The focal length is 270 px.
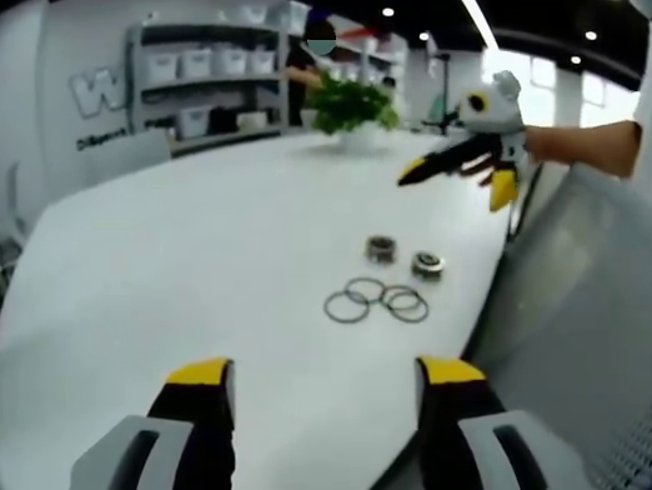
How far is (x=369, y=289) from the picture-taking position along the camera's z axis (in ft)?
0.958

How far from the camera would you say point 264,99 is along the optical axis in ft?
8.963

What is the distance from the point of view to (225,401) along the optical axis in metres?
0.078

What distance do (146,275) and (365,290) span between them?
11.22 inches

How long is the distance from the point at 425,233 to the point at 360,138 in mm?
636

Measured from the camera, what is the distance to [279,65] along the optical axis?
218.5cm

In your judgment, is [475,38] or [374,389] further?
[475,38]

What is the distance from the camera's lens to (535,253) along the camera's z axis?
0.884 ft

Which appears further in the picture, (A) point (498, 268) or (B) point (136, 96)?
(B) point (136, 96)

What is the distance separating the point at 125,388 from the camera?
15.8cm

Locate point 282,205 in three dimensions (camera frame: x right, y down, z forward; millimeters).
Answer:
(-83, -75, 502)

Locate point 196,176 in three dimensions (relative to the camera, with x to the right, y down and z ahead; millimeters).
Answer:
(-386, -202, 708)

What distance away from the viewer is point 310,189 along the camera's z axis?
1.909 ft

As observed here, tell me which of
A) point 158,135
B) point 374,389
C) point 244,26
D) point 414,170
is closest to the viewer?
point 374,389

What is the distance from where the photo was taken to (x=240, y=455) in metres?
0.133

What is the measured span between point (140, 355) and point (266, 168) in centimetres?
66.5

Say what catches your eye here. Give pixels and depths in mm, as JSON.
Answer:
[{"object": "plant", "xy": [350, 106], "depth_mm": 835}]

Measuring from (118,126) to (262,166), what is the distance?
209.0 centimetres
